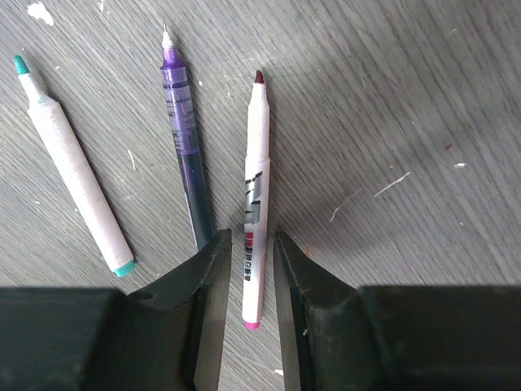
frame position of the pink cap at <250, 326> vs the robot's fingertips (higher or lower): lower
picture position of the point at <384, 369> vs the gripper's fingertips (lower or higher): lower
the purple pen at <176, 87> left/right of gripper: left
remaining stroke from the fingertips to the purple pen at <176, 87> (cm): 2.5
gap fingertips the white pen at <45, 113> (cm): 10.4
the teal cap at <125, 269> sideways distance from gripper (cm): 6.8 to the left
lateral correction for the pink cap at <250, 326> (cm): 0.1 to the left
